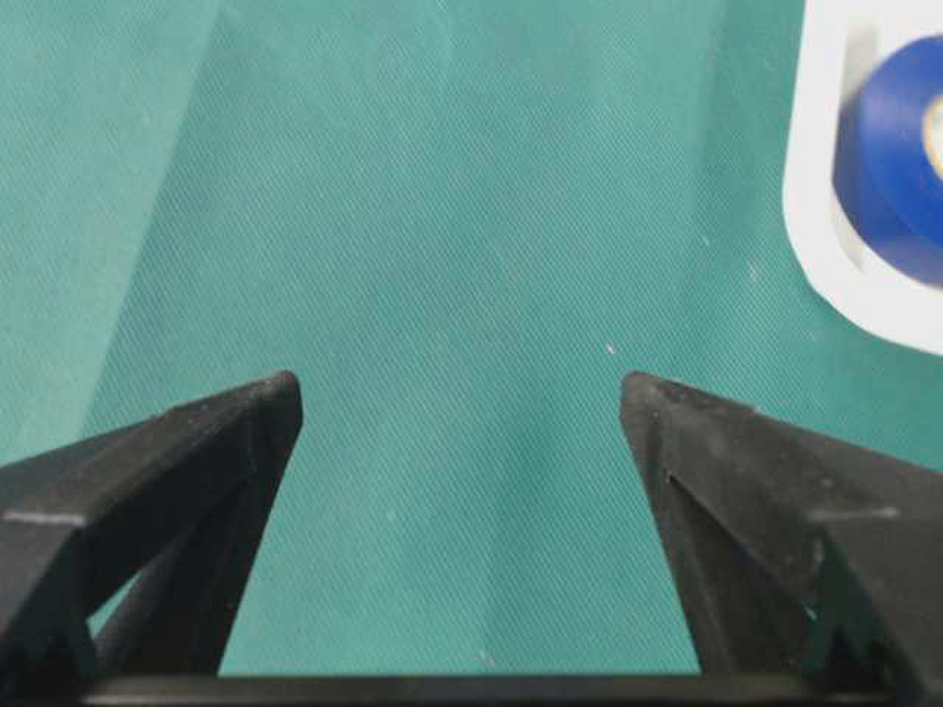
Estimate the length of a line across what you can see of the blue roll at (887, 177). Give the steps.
Physical span ≈ 5.9 cm
Opposite edges: (887, 56), (887, 261)
Span in pixels = 261 - 56 = 205 px
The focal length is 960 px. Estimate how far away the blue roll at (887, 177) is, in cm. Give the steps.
Distance from the camera = focal length * physical span / span in pixels = 960 * 5.9 / 205 = 27.6 cm
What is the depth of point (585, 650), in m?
0.24
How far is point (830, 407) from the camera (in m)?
0.27
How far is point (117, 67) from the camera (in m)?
0.26
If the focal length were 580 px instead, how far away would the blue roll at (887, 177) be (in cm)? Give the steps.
Distance from the camera = focal length * physical span / span in pixels = 580 * 5.9 / 205 = 16.7 cm
